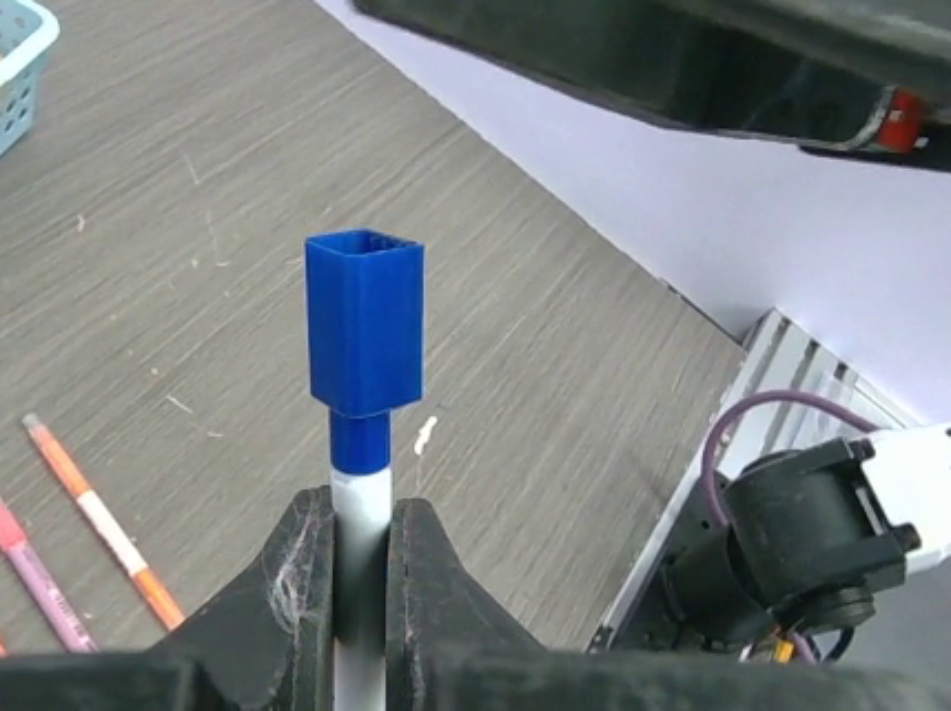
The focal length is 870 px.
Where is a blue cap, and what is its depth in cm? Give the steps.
Location: (364, 273)
Edges: (364, 231), (364, 472)
Apparent size = 472 - 231 = 241 px
Actual size: about 3.3 cm
Distance = focal length * actual size / apparent size = 870 * 3.3 / 241 = 11.9 cm
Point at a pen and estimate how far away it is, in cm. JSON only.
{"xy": [9, 537], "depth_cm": 40.9}
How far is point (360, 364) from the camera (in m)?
0.113
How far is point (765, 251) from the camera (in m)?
0.699
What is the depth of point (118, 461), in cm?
45.6
